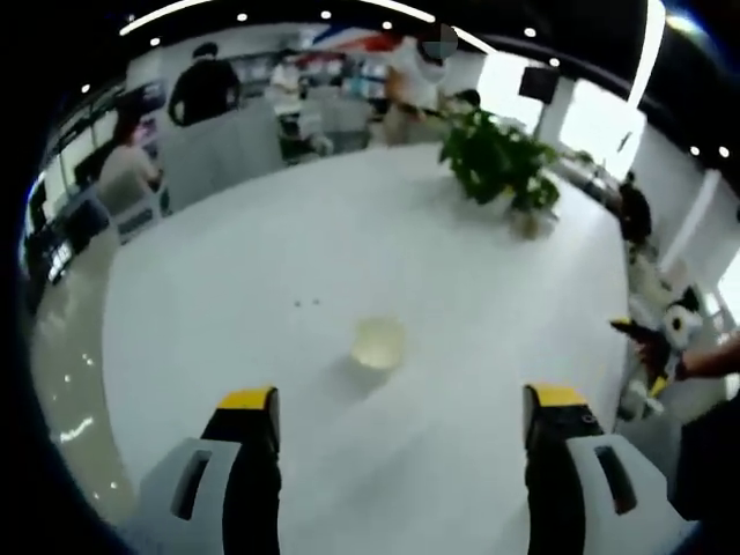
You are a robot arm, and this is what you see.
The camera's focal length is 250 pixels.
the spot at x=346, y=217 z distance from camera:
58.5 centimetres
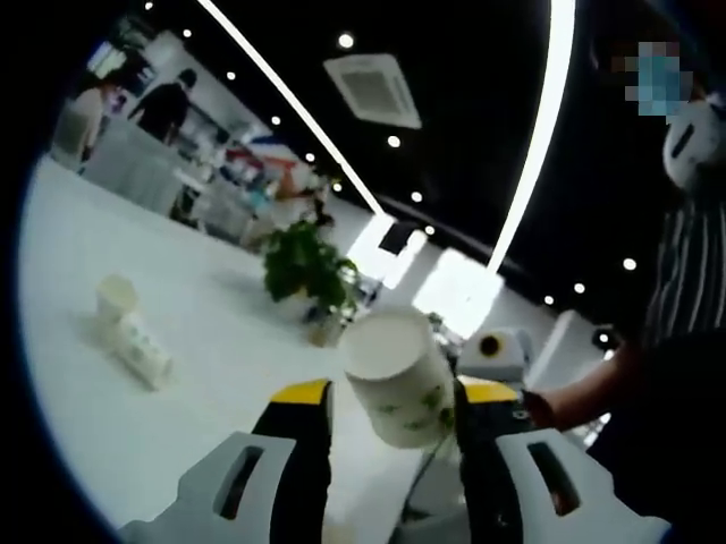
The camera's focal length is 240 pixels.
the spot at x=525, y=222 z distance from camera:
327.6 centimetres
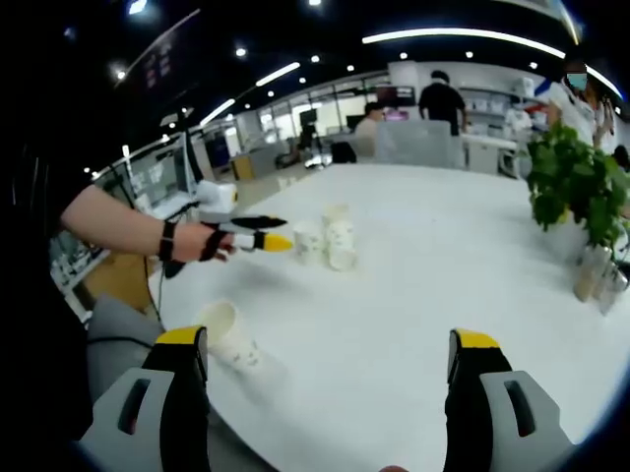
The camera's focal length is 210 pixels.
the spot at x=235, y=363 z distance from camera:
21.6 centimetres
